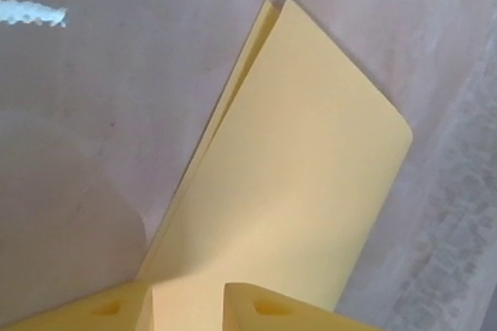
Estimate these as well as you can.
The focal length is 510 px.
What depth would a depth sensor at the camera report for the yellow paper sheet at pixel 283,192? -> 4.7 inches
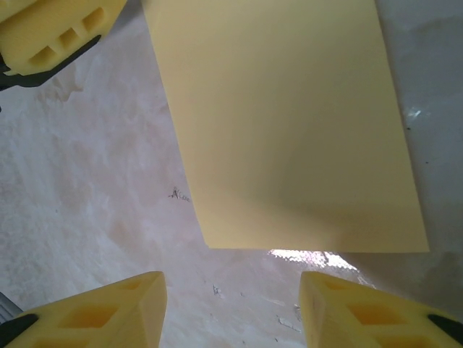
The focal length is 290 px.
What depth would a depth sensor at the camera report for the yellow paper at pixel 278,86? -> 4.0 inches
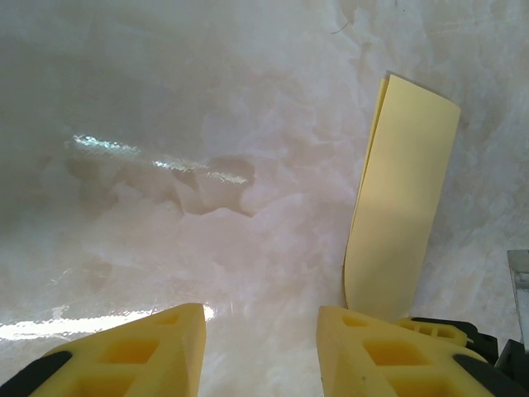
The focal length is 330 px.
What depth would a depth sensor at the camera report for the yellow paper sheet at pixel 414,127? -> 8.5 inches
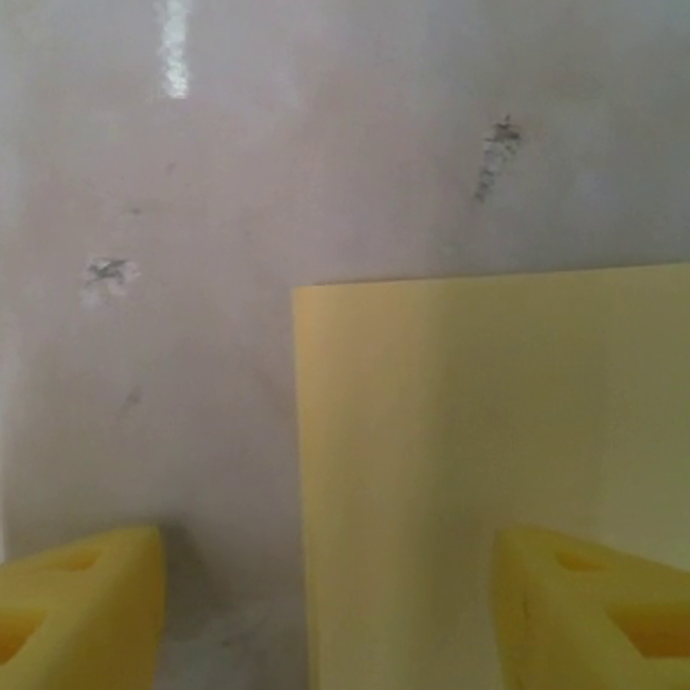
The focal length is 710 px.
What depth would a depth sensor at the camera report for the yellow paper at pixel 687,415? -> 4.3 inches
